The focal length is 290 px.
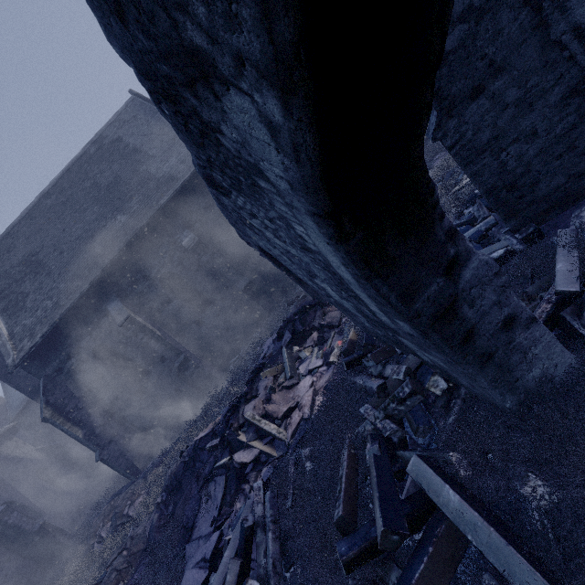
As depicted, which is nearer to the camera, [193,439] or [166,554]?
[166,554]

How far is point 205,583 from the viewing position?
4.88 metres

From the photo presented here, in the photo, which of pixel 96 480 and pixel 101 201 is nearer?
pixel 101 201

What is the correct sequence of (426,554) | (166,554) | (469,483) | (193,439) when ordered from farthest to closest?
1. (193,439)
2. (166,554)
3. (469,483)
4. (426,554)

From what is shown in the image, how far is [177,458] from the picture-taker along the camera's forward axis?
10305 mm

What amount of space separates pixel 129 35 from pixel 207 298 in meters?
13.7

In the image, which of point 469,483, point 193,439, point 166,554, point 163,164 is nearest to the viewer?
point 469,483

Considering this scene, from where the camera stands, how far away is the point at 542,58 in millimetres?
3598

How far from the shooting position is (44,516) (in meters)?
16.5

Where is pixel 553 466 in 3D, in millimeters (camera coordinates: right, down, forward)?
(2021, 1349, 2266)

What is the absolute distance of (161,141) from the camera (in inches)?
578

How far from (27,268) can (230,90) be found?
1811 centimetres

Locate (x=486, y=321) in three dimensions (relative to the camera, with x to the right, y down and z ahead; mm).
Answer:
(1663, 246, 2504)

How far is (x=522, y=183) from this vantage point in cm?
432

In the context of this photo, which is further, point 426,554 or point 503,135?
point 503,135

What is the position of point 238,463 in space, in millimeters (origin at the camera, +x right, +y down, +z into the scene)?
(-1149, 3621, 6180)

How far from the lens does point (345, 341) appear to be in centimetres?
618

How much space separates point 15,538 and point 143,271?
1420 cm

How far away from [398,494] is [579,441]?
163cm

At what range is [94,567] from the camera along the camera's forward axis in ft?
31.6

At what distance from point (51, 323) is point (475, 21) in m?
15.7

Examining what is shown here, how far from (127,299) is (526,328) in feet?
47.3

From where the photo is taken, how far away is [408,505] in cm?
302
